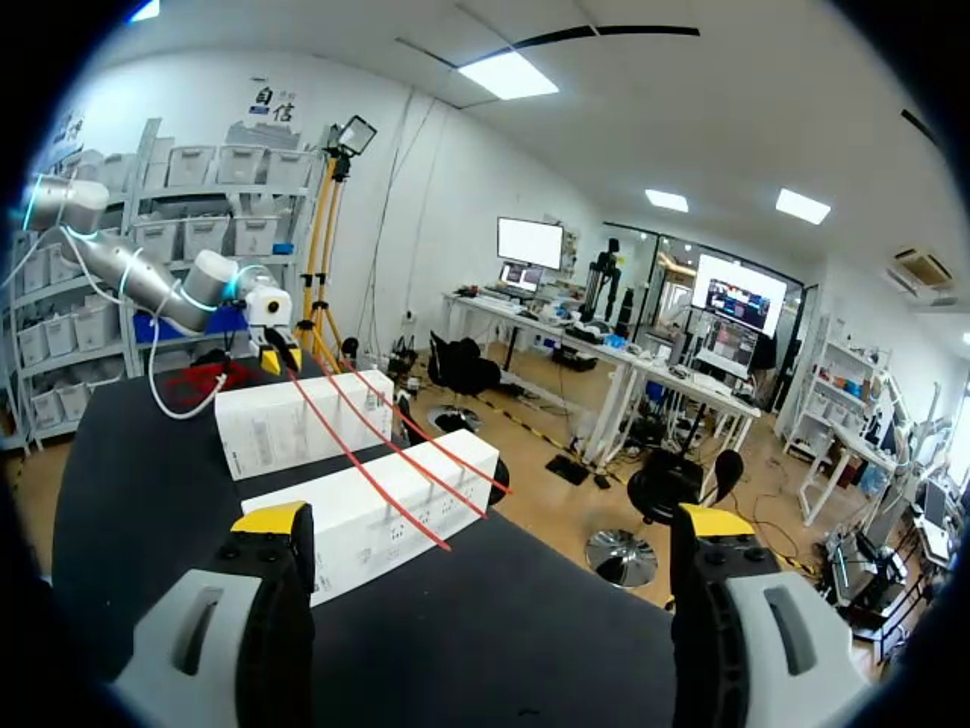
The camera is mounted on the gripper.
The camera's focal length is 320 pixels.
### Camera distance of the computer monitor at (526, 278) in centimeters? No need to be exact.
256 cm.

